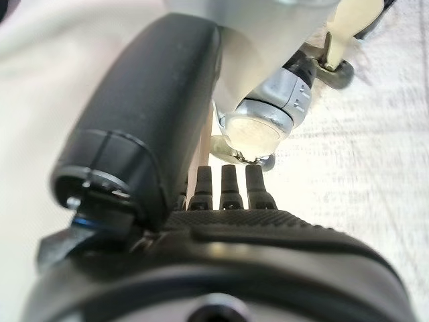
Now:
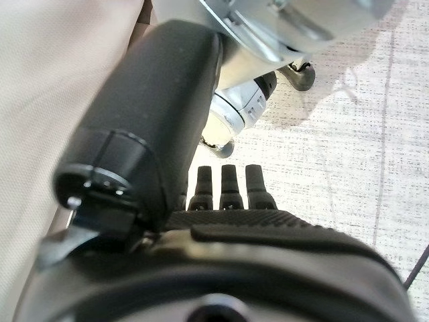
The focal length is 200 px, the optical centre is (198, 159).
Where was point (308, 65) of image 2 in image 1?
[344, 62]
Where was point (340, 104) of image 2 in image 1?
[385, 97]
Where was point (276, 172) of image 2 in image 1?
[327, 181]
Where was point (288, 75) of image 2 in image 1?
[322, 77]
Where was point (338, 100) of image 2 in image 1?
[382, 94]
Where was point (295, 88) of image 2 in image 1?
[333, 88]
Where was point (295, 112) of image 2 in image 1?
[336, 114]
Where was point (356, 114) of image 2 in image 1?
[406, 105]
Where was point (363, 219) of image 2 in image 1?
out of view
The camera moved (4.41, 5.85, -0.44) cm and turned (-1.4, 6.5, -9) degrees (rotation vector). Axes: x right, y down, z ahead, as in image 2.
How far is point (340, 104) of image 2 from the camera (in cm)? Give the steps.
In image 1: (385, 97)
Lens distortion: small
With the camera's turn undone = (385, 97) rotated by (1.4, -6.5, 9) degrees = (354, 123)
Shift in y = 123 - 104 = 19 px
Pixels from centre = 123 - 159 = -36 px
Depth = (focal length * move down - pixels from centre * move ahead) / shift = (200 * 5.85 - (-36) * (-0.44)) / 19 = (1170 - 15.84) / 19 = 1154.16 / 19 = 60.7 cm
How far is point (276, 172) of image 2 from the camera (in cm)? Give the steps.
In image 1: (327, 181)
Lens distortion: small
With the camera's turn undone = (327, 181) rotated by (1.4, -6.5, 9) degrees = (292, 192)
Shift in y = 192 - 172 = 20 px
Pixels from centre = 192 - 159 = 33 px
Depth = (focal length * move down - pixels from centre * move ahead) / shift = (200 * 5.85 - 33 * (-0.44)) / 20 = (1170 - (-14.52)) / 20 = 1184.52 / 20 = 59.2 cm
